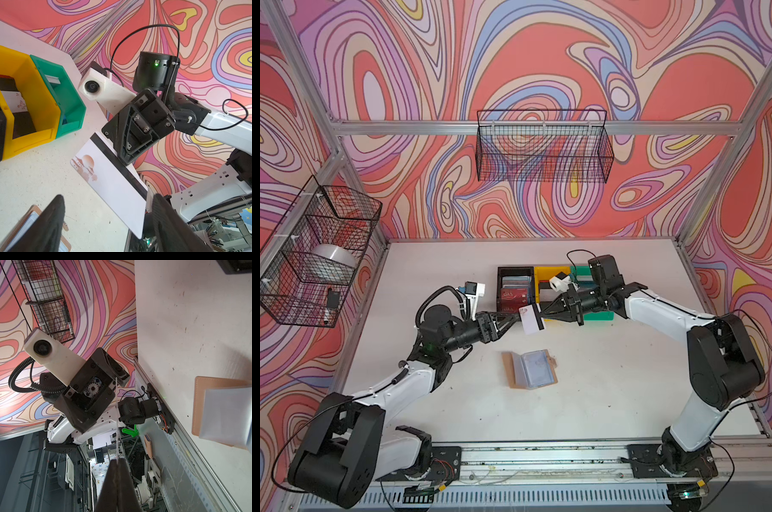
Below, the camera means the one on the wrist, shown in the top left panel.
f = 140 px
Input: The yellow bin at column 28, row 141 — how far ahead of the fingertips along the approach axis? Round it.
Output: about 15 cm
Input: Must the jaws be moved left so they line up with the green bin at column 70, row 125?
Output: yep
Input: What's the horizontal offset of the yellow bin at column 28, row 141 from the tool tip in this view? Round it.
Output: left by 14 cm
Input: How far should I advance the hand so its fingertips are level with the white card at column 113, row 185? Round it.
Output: about 3 cm
